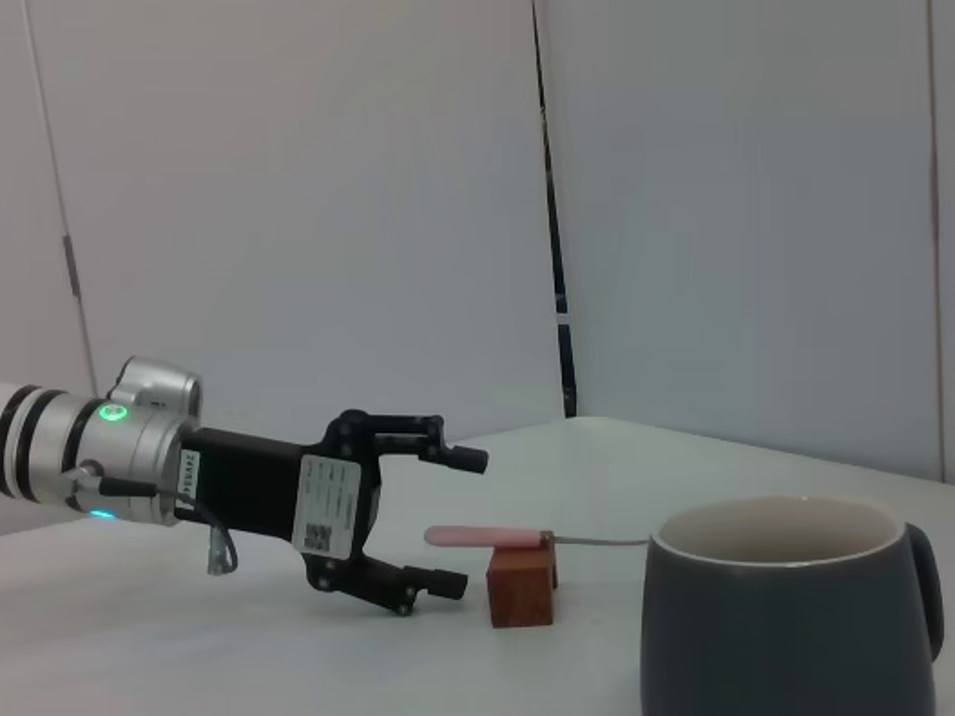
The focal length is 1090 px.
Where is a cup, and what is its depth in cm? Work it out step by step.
Pixel: (792, 611)
Endpoints: (642, 664), (930, 664)
Span in the image = 930 - 642 = 288 px
Actual span ≈ 8.8 cm
Depth = focal length * actual span / span in the image = 1090 * 8.8 / 288 = 33.3 cm
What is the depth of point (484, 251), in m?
0.96
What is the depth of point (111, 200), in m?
0.83
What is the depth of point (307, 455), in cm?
52.8
